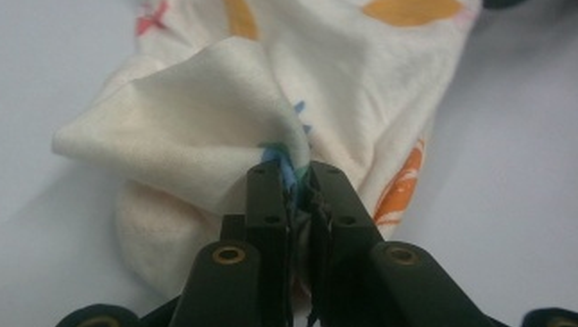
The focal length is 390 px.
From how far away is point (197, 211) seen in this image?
108mm

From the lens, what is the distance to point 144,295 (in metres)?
0.10

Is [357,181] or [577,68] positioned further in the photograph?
[577,68]

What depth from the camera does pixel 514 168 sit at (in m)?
0.16

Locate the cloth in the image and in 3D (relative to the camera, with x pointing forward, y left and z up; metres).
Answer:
(235,102), at (0.108, 0.015, 0.017)

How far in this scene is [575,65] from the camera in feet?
0.65

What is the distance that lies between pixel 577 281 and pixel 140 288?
0.14 meters

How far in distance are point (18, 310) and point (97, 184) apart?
0.143ft

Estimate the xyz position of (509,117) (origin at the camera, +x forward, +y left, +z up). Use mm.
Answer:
(174, -93, 20)

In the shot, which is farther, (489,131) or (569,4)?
(569,4)

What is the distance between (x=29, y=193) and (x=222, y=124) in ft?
0.23

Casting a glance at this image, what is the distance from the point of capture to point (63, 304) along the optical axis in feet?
0.35

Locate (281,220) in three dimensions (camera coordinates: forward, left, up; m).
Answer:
(0.080, 0.002, -0.012)

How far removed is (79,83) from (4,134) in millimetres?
33

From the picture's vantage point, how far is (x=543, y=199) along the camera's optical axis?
0.509 ft

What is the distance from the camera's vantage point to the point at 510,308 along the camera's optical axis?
13.0 cm

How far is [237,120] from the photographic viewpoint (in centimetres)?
11.0

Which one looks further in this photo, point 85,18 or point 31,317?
point 85,18
